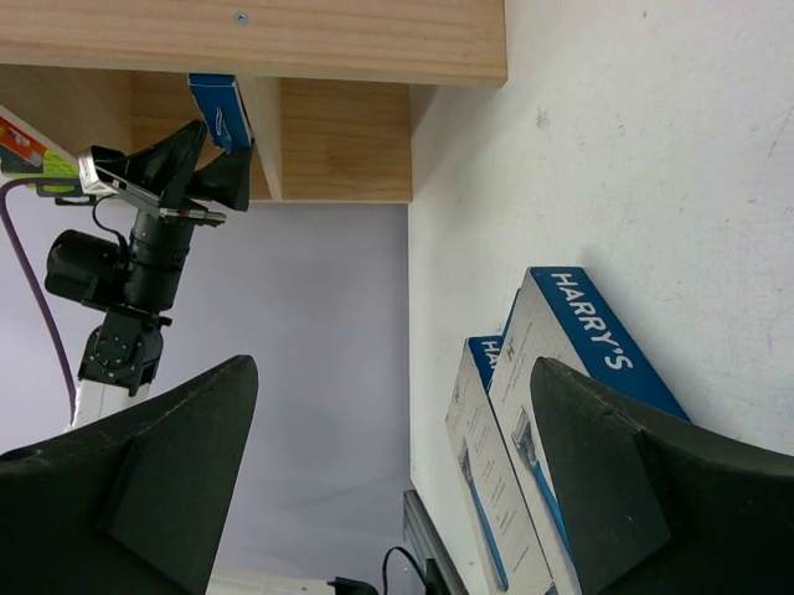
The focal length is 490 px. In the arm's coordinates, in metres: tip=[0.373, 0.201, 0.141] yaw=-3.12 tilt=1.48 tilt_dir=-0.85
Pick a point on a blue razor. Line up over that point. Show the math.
Blue razor: at (500, 573)
Going straight down, the gripper lands at: (766, 351)
Error right in the image ≈ -0.163 m
Error up in the image ≈ -0.169 m
Image right, in the arm's axes = (cos(yaw), sin(yaw)) = (cos(-3.12), sin(-3.12)) = (-1.000, -0.022)
Image up, in the arm's axes = (-sin(yaw), cos(yaw)) = (0.022, -1.000)
Move = error right * image right + error up * image up = -0.163 * (-1.000, -0.022) + (-0.169) * (0.022, -1.000) = (0.159, 0.173) m
New position = tip + move = (0.373, 0.201) + (0.159, 0.173) = (0.532, 0.374) m
Distance to move = sqrt(0.159^2 + 0.173^2) = 0.235 m
Lined up to begin with (within 0.02 m)? 0.235 >= 0.02, so no
